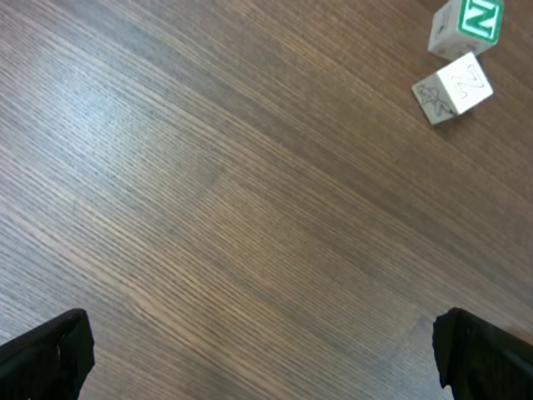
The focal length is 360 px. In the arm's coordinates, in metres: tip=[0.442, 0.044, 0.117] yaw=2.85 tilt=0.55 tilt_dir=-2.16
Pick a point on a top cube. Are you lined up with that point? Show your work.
Top cube: pixel (466, 20)
Where the gripper would land: (231, 268)
Offset right in the image ≈ 0.143 m
Offset up in the image ≈ 0.158 m
Image right, in the arm's axes = (cos(yaw), sin(yaw)) = (cos(2.85), sin(2.85)) = (-0.958, 0.287)
Image up, in the arm's axes = (-sin(yaw), cos(yaw)) = (-0.287, -0.958)
Move = offset right × image right + offset up × image up = 0.143 × (-0.958, 0.287) + 0.158 × (-0.287, -0.958) = (-0.182, -0.110) m
Goal = tip + move = (0.442, 0.044) + (-0.182, -0.110) = (0.260, -0.066) m
Length of the move = √((-0.182)² + (-0.110)²) = 0.213 m
Lined up (within 0.02 m)? 0.213 ≥ 0.02, so no
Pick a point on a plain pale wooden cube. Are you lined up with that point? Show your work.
Plain pale wooden cube: pixel (452, 89)
Where the gripper would land: (231, 268)
Offset right in the image ≈ 0.133 m
Offset up in the image ≈ 0.113 m
Image right, in the arm's axes = (cos(yaw), sin(yaw)) = (cos(2.85), sin(2.85)) = (-0.958, 0.287)
Image up, in the arm's axes = (-sin(yaw), cos(yaw)) = (-0.287, -0.958)
Move = offset right × image right + offset up × image up = 0.133 × (-0.958, 0.287) + 0.113 × (-0.287, -0.958) = (-0.160, -0.070) m
Goal = tip + move = (0.442, 0.044) + (-0.160, -0.070) = (0.282, -0.026) m
Length of the move = √((-0.160)² + (-0.070)²) = 0.175 m
Lined up (within 0.02 m)? 0.175 ≥ 0.02, so no
